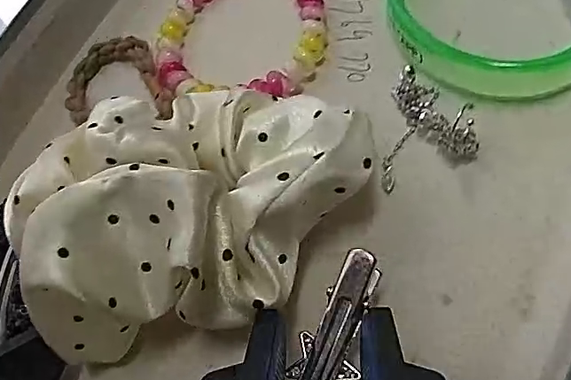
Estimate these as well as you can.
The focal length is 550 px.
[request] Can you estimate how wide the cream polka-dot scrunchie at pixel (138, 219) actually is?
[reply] roughly 5.6 centimetres
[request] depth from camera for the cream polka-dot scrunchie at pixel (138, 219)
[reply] 12.3 centimetres from the camera.
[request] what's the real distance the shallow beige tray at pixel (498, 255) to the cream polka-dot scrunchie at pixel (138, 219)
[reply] Somewhere around 9.2 centimetres.
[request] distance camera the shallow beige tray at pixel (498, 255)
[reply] Around 14.0 centimetres.
